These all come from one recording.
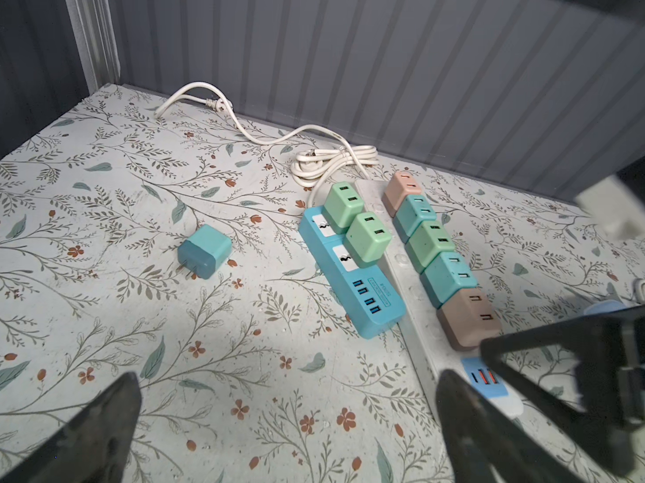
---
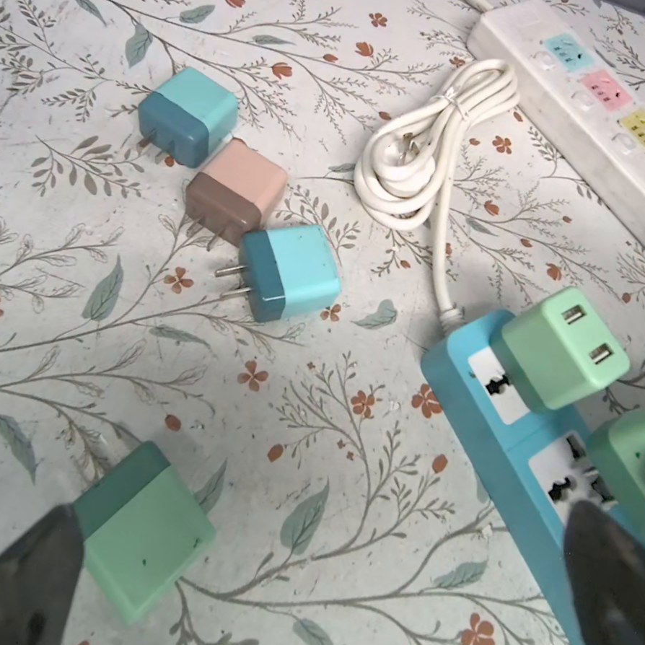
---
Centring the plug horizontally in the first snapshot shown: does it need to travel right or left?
Right.
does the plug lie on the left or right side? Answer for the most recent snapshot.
Right.
